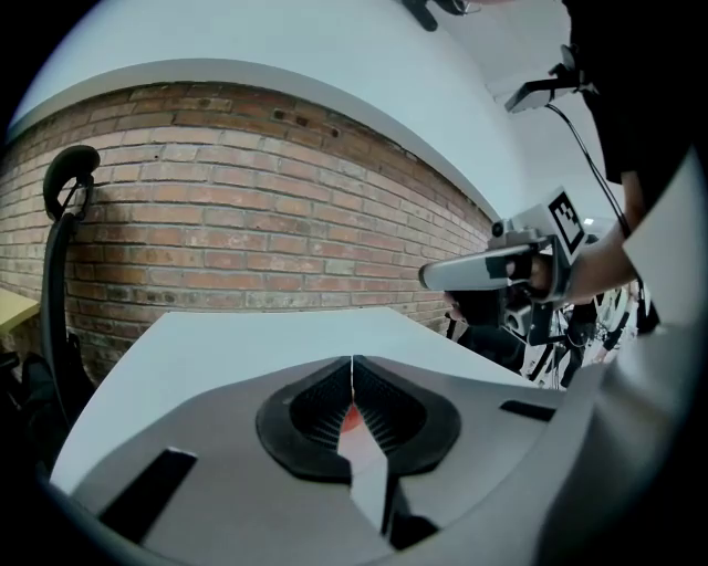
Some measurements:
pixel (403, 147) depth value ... 548 millimeters
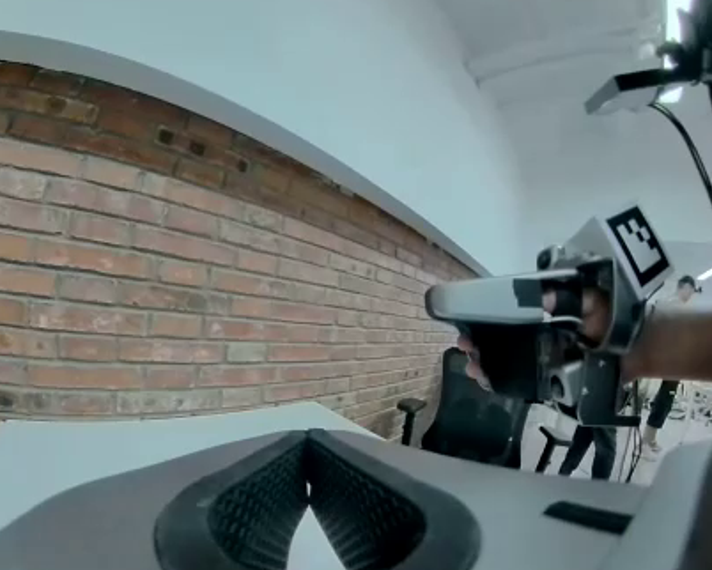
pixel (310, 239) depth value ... 760 millimeters
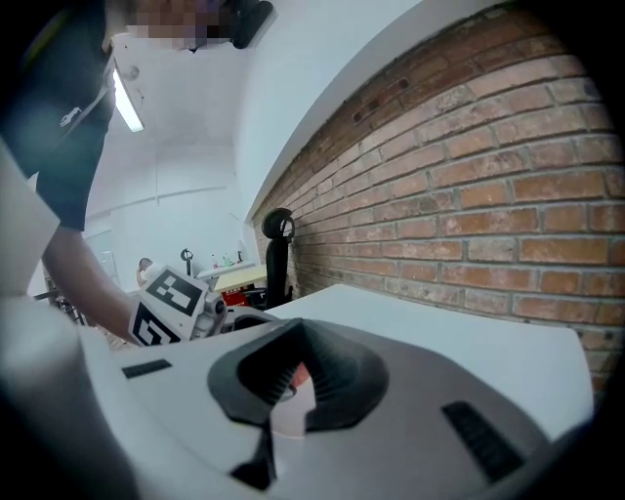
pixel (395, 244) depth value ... 403 millimeters
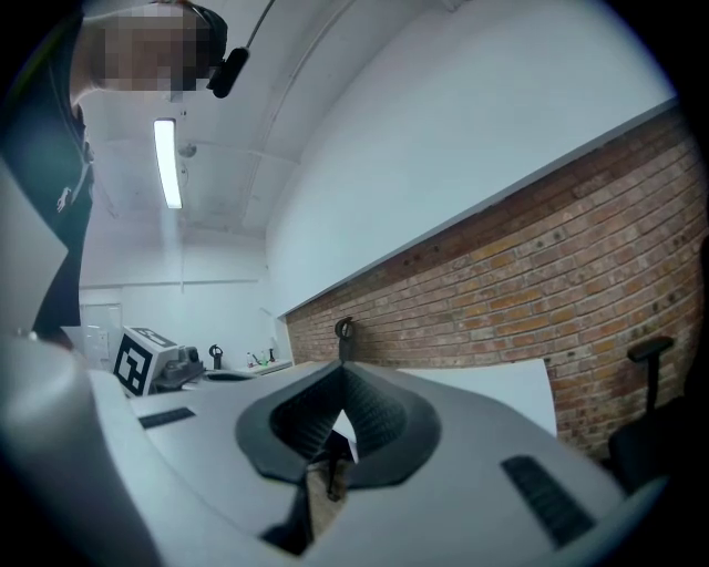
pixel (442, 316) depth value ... 777 millimeters
